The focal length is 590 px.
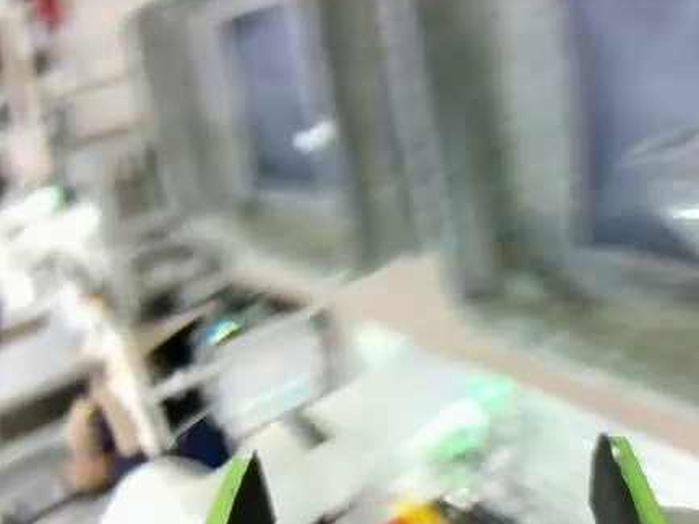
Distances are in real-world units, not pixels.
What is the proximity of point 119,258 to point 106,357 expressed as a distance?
599 mm

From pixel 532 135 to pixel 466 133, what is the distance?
0.041 meters

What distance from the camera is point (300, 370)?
2529mm

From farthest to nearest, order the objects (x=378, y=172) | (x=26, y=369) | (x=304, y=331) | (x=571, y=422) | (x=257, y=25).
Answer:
(x=26, y=369) → (x=304, y=331) → (x=571, y=422) → (x=257, y=25) → (x=378, y=172)

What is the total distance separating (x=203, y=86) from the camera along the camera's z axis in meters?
0.554

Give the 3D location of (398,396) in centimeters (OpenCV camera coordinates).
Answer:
(5.2, 14.8, 64.3)

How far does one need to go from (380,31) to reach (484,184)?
11.2cm

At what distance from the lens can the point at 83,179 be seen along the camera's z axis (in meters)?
1.787

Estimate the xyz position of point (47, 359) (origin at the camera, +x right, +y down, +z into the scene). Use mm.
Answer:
(-2224, 668, 3953)

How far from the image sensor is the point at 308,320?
247.4cm

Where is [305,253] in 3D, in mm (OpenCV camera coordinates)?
(-32, -6, 439)

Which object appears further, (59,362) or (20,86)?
(59,362)

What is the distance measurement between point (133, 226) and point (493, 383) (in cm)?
149.6

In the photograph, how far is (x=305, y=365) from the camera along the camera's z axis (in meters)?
2.536

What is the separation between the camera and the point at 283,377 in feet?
8.156

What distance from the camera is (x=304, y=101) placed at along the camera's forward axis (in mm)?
466

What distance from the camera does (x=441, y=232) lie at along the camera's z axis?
289 millimetres

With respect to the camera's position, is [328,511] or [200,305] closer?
[328,511]

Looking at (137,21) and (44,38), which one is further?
(44,38)

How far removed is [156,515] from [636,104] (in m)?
0.516

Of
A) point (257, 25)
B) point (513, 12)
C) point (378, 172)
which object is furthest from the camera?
point (257, 25)

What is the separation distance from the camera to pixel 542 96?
0.289 metres

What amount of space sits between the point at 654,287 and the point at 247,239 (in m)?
0.316
